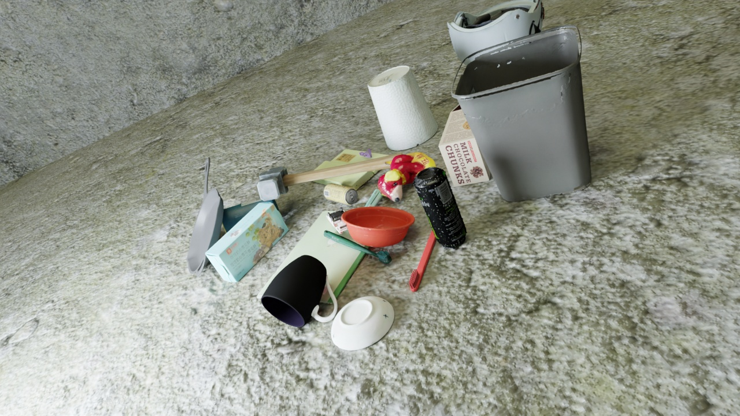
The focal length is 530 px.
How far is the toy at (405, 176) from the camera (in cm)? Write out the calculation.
Edges: (381, 194), (424, 153)
Actual size ≈ 12.2 cm
Size in pixels = √((424 − 381)² + (194 − 153)²) = 59 px
Depth = focal length × actual size / size in pixels = 530 × 12.2 / 59 = 109.6 cm
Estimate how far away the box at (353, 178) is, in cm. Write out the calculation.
Edges: (314, 181), (387, 154)
Actual size ≈ 18.4 cm
Size in pixels = √((387 − 314)² + (181 − 154)²) = 78 px
Depth = focal length × actual size / size in pixels = 530 × 18.4 / 78 = 125.0 cm
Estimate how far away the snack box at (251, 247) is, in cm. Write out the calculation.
Edges: (216, 271), (279, 211)
Actual size ≈ 18.0 cm
Size in pixels = √((279 − 216)² + (271 − 211)²) = 87 px
Depth = focal length × actual size / size in pixels = 530 × 18.0 / 87 = 109.7 cm
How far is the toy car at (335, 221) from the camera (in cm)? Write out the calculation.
Edges: (335, 211), (339, 234)
Actual size ≈ 4.6 cm
Size in pixels = √((339 − 335)² + (234 − 211)²) = 23 px
Depth = focal length × actual size / size in pixels = 530 × 4.6 / 23 = 106.0 cm
